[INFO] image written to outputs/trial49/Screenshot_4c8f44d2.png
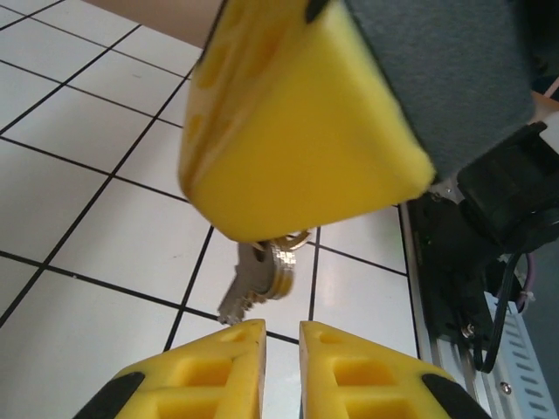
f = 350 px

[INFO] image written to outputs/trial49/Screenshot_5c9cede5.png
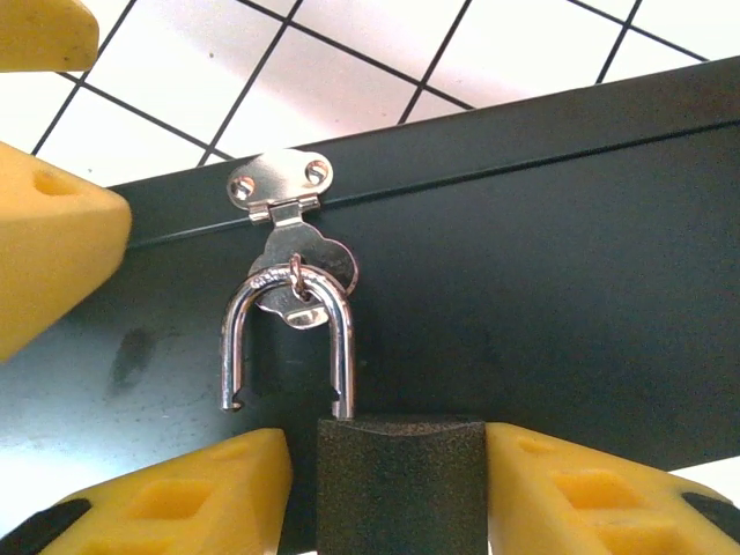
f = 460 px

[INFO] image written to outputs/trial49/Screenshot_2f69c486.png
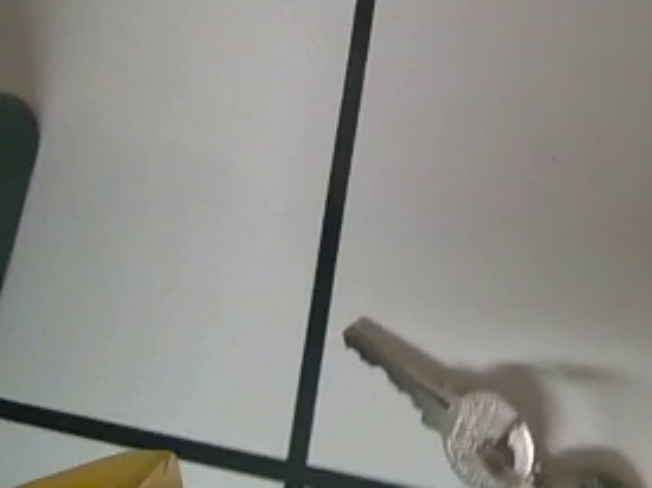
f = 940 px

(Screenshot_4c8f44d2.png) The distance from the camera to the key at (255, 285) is 7.5 cm.
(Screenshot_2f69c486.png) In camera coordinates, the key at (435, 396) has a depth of 15.9 cm.
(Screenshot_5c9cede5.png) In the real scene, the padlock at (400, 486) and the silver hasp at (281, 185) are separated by 8.1 cm, point to point.
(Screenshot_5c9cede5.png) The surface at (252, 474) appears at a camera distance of 7.5 cm.
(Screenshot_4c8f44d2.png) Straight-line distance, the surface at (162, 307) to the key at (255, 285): 19.7 cm.
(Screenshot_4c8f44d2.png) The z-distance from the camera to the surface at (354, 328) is 28.8 cm.
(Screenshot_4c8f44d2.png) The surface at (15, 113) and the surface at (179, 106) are 15.9 cm apart.
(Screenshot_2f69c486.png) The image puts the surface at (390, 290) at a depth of 16.5 cm.
